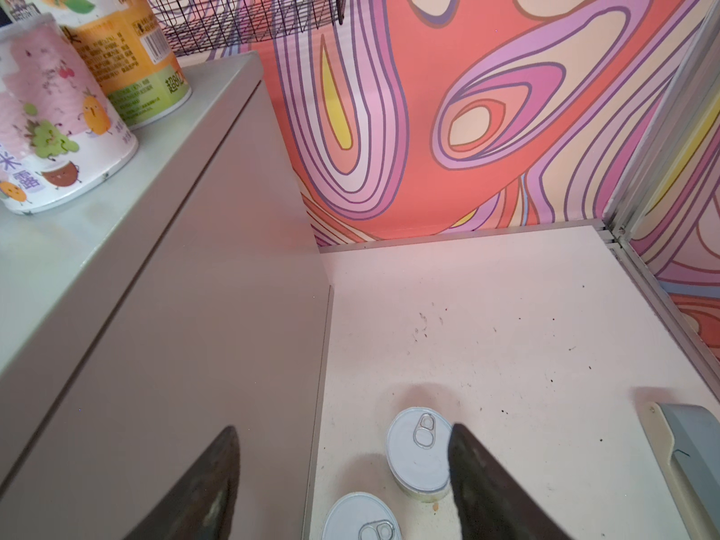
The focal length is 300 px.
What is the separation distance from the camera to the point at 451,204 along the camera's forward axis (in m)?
0.572

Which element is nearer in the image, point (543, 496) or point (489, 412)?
point (543, 496)

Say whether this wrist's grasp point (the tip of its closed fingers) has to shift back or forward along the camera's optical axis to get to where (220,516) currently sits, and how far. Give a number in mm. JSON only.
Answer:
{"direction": "back", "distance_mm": 18}

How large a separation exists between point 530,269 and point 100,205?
54.7 cm

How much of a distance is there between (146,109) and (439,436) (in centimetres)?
37.0

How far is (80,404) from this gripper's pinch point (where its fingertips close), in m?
0.095

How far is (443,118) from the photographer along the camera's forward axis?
1.545 feet

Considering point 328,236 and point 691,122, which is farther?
point 328,236

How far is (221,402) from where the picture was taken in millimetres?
188

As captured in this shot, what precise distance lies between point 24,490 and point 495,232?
62.3cm

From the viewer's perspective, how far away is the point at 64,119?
136 millimetres

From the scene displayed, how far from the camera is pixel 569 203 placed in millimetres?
568

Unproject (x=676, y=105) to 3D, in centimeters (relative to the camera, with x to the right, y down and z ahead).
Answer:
(42.0, -20.6, 43.7)

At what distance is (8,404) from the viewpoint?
0.083m

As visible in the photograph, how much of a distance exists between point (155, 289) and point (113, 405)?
0.163 feet

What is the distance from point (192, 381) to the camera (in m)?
0.163

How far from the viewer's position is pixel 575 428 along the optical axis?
1.196ft

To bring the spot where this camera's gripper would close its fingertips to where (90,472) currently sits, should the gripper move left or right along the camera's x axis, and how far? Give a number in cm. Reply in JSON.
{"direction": "left", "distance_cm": 9.2}

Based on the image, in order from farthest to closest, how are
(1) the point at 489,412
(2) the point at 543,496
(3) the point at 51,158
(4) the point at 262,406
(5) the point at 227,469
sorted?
(1) the point at 489,412
(2) the point at 543,496
(4) the point at 262,406
(3) the point at 51,158
(5) the point at 227,469

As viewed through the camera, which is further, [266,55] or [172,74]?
[266,55]

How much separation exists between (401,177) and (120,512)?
0.516m

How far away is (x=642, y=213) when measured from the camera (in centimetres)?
53.5

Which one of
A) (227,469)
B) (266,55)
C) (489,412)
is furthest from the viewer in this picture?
(266,55)

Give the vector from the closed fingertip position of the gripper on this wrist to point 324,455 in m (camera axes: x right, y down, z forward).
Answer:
(-0.038, 0.167, 0.284)

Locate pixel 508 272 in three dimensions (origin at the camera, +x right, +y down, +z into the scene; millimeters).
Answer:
(240, 4, 515)

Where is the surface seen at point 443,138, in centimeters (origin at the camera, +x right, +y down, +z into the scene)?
(13.0, -19.6, 49.2)

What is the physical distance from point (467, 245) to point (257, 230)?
0.419 meters
